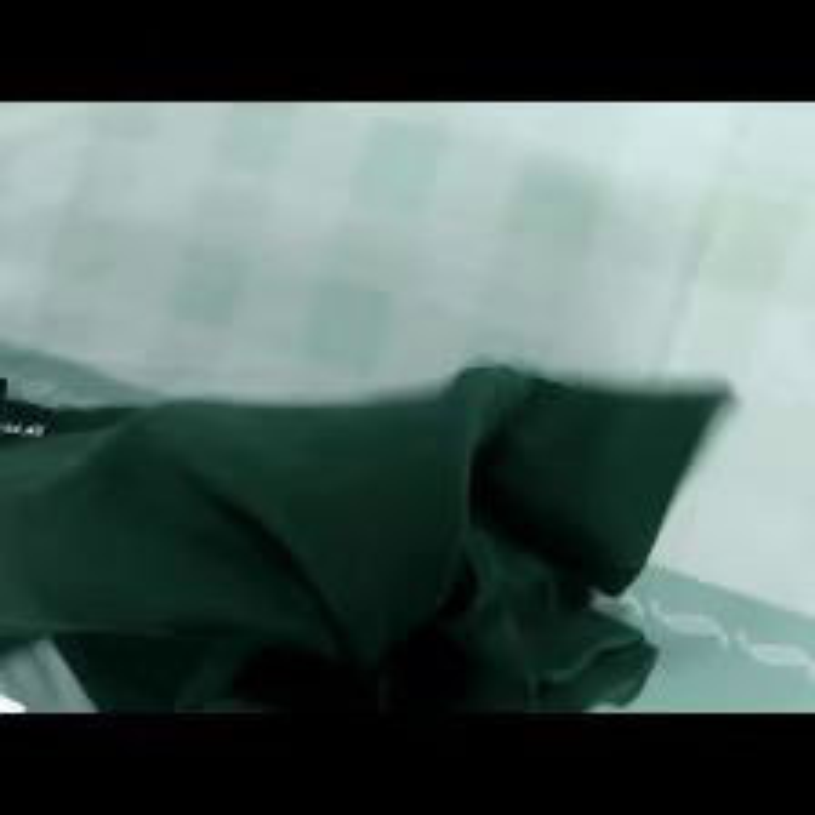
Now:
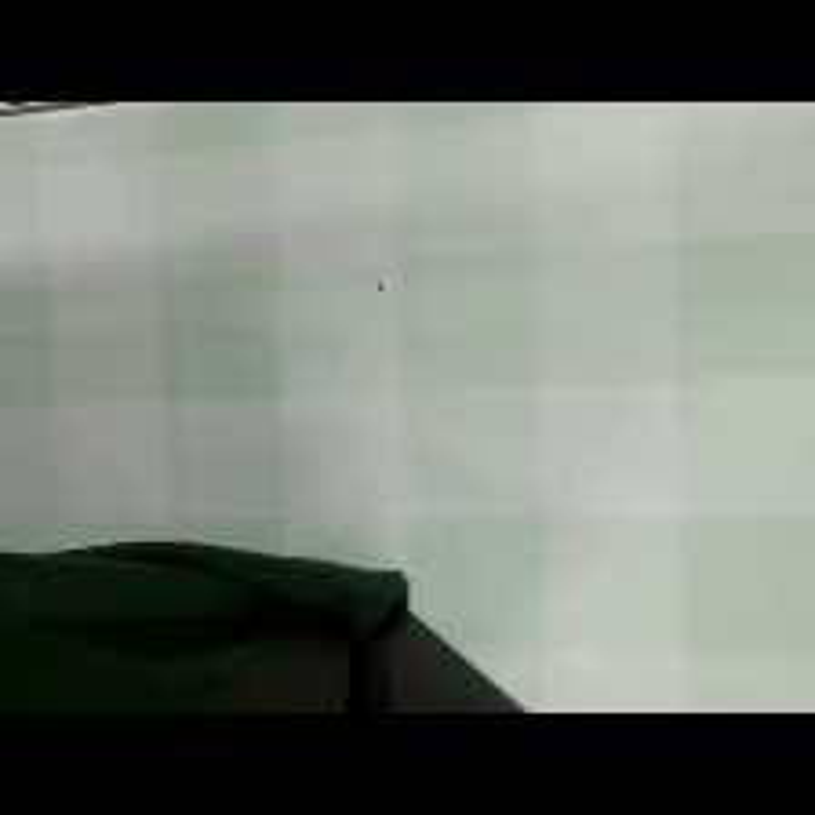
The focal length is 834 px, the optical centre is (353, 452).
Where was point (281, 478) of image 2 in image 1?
out of view
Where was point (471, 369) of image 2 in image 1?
out of view
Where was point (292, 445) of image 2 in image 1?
out of view
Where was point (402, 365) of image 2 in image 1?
out of view
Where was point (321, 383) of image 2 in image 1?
out of view
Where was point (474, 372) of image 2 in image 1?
out of view
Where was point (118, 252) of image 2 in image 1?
out of view
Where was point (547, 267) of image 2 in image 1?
out of view
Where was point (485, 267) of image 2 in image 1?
out of view
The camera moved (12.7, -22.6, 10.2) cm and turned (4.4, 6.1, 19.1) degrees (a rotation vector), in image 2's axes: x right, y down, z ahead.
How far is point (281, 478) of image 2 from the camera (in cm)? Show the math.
Match in image 1: out of view, so can't triangulate
Estimated depth ≈ 26.8 cm
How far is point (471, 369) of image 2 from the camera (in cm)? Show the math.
Match in image 1: out of view, so can't triangulate
Estimated depth ≈ 25.5 cm
